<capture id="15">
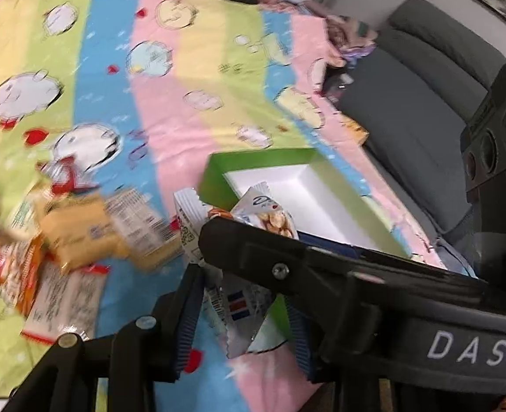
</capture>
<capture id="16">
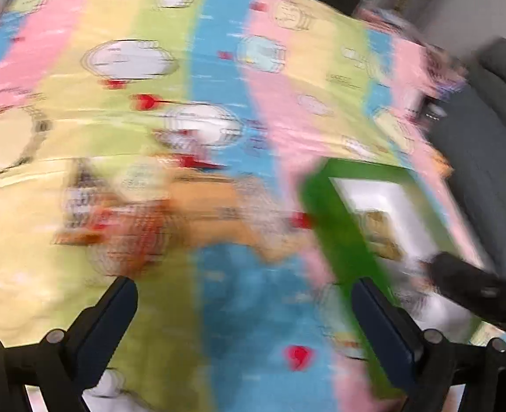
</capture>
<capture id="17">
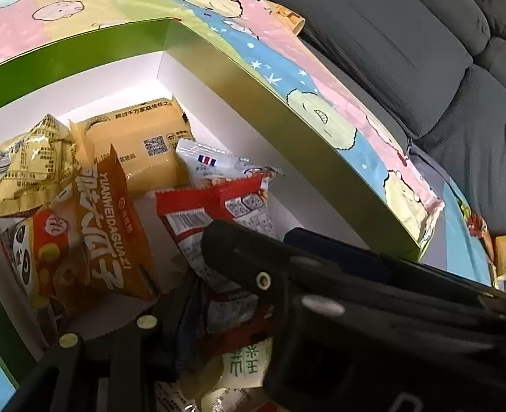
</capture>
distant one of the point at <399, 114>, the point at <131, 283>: the point at <399, 114>
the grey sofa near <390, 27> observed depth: 49.5 centimetres
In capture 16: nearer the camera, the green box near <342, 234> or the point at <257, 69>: the green box near <342, 234>
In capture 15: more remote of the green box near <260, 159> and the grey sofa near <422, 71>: the grey sofa
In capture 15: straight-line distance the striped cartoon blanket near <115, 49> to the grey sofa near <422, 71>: 100.2 centimetres
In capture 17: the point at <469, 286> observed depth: 8.0 centimetres
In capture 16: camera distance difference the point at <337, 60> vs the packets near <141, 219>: 41.3 centimetres
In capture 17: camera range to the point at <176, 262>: 15.4 centimetres
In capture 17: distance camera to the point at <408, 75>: 52.0 centimetres
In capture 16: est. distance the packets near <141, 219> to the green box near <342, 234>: 19.0 centimetres
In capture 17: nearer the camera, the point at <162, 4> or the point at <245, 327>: the point at <245, 327>
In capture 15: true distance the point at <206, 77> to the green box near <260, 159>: 36.2 centimetres
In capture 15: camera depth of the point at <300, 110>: 72.7 centimetres
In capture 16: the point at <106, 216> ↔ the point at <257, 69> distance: 49.2 centimetres
